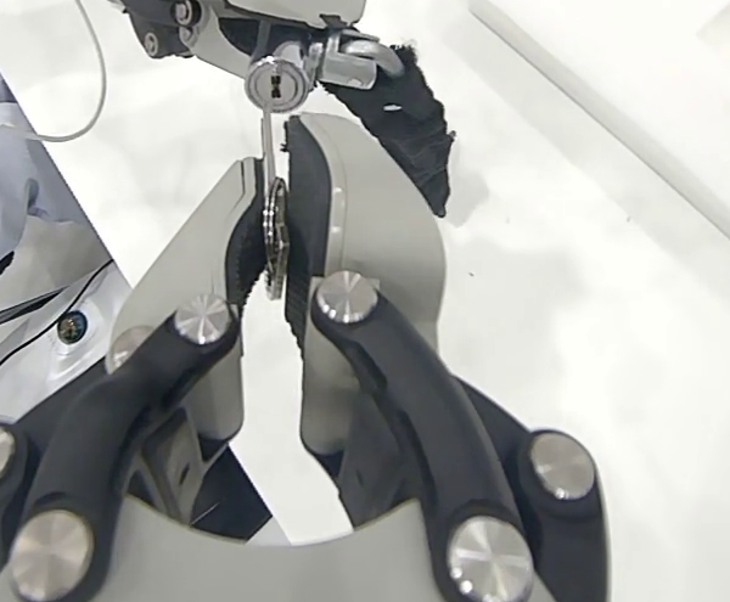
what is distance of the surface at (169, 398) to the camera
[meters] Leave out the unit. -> 0.08
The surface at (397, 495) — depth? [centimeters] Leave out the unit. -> 8
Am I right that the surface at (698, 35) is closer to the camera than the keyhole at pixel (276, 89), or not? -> no
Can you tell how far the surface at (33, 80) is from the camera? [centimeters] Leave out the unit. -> 53
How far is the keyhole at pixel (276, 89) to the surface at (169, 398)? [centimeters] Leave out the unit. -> 11
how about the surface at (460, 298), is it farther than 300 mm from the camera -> yes
